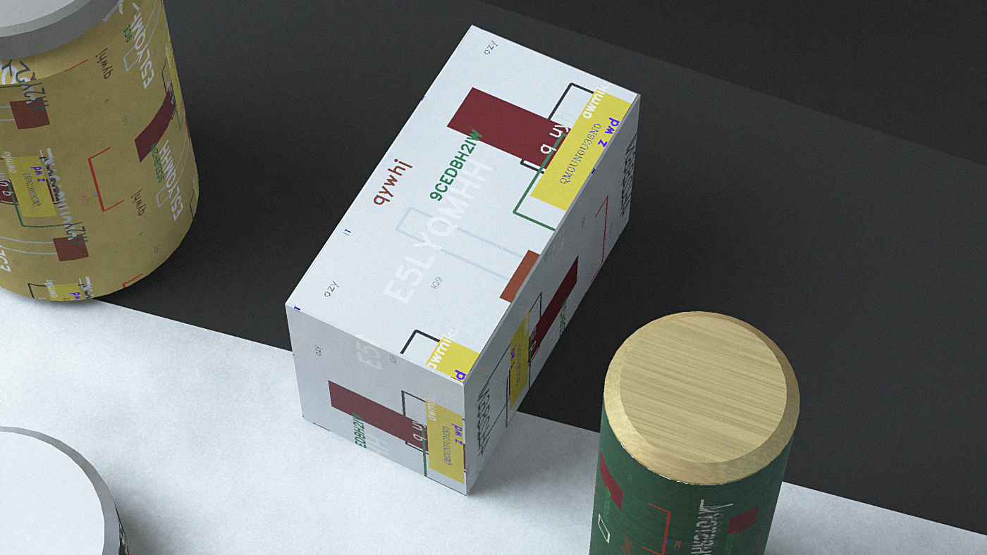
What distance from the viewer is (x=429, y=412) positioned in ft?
2.245

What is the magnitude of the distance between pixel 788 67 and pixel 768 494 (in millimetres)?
1350

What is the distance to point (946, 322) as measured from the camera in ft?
2.489

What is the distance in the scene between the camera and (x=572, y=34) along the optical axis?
82.4cm

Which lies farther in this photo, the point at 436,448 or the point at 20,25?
the point at 436,448

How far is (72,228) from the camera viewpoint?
718 millimetres

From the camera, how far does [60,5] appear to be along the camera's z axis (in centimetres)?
64.0

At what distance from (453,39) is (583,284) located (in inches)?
4.87

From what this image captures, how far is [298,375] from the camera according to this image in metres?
0.710

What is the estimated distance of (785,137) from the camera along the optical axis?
799 millimetres

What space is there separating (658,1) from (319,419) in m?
1.280

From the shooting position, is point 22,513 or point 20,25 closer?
point 20,25

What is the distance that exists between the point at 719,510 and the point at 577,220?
0.141 m

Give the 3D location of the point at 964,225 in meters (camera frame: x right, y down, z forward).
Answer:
(0.167, -0.019, 0.780)

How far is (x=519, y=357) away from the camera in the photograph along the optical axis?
27.94 inches

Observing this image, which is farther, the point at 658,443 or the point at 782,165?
the point at 782,165

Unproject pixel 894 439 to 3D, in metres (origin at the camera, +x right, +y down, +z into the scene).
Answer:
(0.134, 0.054, 0.735)

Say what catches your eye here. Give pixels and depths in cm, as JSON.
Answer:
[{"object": "box", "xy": [464, 258], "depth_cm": 68.1}]
